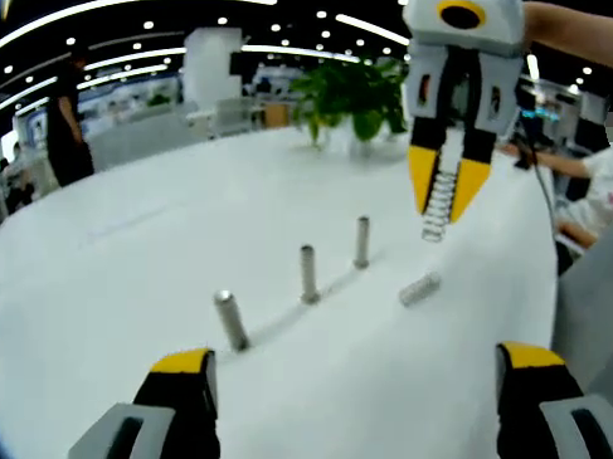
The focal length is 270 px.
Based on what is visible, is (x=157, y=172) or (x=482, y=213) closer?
(x=482, y=213)

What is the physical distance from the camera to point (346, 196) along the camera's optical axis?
0.468 meters

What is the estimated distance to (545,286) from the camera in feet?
0.726

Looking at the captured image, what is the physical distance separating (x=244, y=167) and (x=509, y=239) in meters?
0.590

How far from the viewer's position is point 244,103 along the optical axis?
9.770 feet

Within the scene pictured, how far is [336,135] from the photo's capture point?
2.286ft

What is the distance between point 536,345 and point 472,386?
87mm

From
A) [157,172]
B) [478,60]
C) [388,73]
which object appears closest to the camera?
[478,60]

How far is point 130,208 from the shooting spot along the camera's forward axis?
461mm

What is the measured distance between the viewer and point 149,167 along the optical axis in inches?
28.87

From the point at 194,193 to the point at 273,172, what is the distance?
188 mm

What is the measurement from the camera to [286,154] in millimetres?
757

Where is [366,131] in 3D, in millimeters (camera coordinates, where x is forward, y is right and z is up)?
(607, 141, 240)

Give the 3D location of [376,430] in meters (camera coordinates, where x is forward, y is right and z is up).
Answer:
(0.133, 0.039, -0.131)

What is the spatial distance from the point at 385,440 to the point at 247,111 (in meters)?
3.416

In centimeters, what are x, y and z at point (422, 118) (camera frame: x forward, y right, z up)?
(15.7, 7.6, 7.6)

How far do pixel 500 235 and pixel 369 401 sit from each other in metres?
0.327

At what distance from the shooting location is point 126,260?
307mm

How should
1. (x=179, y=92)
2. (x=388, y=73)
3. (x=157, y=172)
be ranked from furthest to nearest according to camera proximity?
(x=179, y=92)
(x=157, y=172)
(x=388, y=73)

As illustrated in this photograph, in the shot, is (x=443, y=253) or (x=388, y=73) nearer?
(x=443, y=253)

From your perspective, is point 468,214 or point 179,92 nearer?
point 468,214

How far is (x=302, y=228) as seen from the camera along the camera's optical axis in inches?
14.62

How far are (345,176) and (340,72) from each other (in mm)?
282
